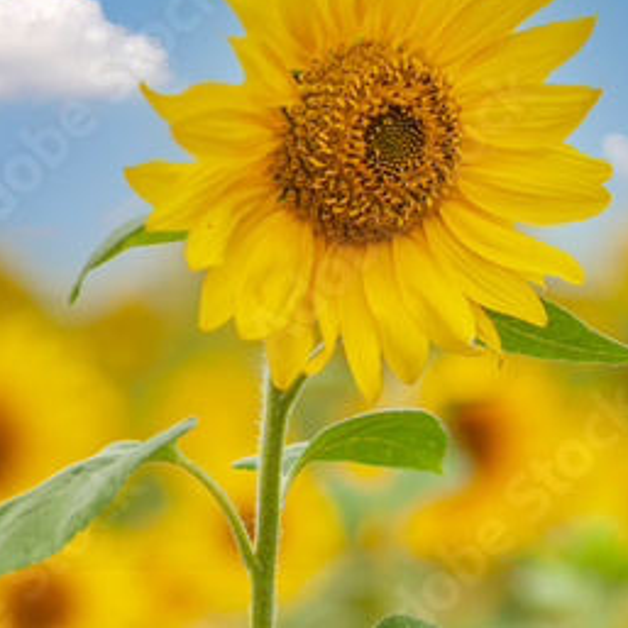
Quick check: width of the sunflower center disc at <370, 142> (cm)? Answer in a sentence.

Width-wise, the sunflower center disc at <370, 142> comes in at 5.9 cm.

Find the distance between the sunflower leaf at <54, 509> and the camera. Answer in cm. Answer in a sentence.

In this image, the depth of the sunflower leaf at <54, 509> is roughly 55.6 cm.

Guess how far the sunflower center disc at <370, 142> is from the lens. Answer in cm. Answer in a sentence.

The distance from the camera to the sunflower center disc at <370, 142> comes out to 66.3 cm.

